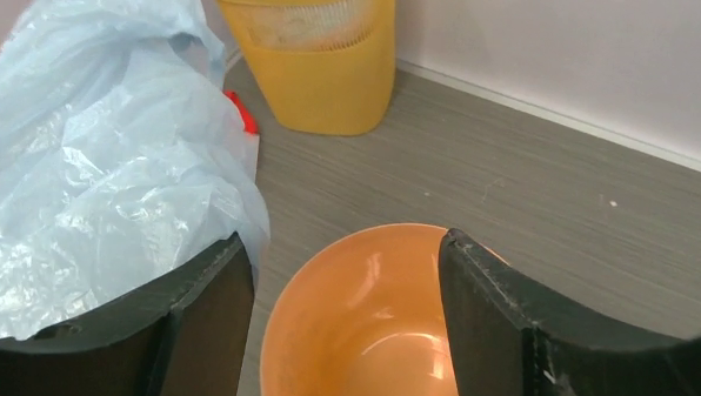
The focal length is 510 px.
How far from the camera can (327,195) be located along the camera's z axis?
0.788 meters

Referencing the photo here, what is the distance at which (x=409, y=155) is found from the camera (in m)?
0.804

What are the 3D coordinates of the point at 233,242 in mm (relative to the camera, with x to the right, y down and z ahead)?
(-29, 11, 128)

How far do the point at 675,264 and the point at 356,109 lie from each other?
48.8 cm

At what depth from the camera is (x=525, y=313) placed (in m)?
0.083

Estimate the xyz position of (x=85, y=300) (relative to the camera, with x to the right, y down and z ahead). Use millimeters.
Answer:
(-79, 30, 152)

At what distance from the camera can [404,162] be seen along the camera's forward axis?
2.627ft

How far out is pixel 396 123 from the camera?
843 mm

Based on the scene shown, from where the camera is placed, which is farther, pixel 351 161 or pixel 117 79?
pixel 351 161

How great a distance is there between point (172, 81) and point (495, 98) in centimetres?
74.2

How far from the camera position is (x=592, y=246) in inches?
26.91

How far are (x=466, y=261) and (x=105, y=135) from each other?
0.126 m

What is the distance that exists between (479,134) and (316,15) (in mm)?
337

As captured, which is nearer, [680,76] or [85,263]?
[85,263]

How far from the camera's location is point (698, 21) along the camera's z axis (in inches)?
23.18

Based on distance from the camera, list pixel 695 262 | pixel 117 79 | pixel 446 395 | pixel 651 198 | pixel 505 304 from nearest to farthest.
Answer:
1. pixel 505 304
2. pixel 117 79
3. pixel 446 395
4. pixel 695 262
5. pixel 651 198

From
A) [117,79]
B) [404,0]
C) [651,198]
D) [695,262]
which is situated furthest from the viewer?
[404,0]

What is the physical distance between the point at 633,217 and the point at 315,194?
45.5 centimetres

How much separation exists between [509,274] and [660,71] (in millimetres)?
701

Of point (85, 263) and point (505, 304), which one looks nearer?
point (505, 304)

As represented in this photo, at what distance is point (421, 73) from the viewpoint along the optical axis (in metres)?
0.898

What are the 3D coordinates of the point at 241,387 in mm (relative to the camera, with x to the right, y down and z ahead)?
(-138, 240, 656)

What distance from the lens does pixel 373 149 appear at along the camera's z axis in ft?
2.696
